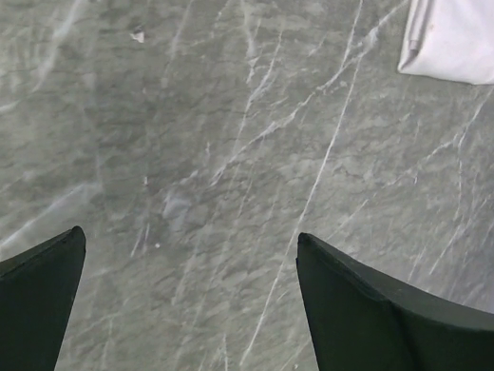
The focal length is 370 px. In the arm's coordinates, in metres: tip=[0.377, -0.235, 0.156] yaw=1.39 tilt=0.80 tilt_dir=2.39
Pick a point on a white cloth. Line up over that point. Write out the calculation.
White cloth: pixel (457, 28)
Spot straight below the gripper: (102, 180)
Gap right in the picture: about 0.351 m
Gap up in the picture: about 0.133 m
Picture right, in the arm's axes = (cos(yaw), sin(yaw)) = (cos(1.39), sin(1.39)) = (0.180, 0.984)
Picture up, in the arm's axes = (-sin(yaw), cos(yaw)) = (-0.984, 0.180)
Move = gap right * picture right + gap up * picture up = 0.351 * (0.180, 0.984) + 0.133 * (-0.984, 0.180) = (-0.068, 0.369) m
Target = tip + move = (0.377, -0.235) + (-0.068, 0.369) = (0.309, 0.134) m
Length of the move = sqrt((-0.068)^2 + 0.369^2) = 0.375 m
Lined up before moving (within 0.02 m)? 0.375 >= 0.02, so no
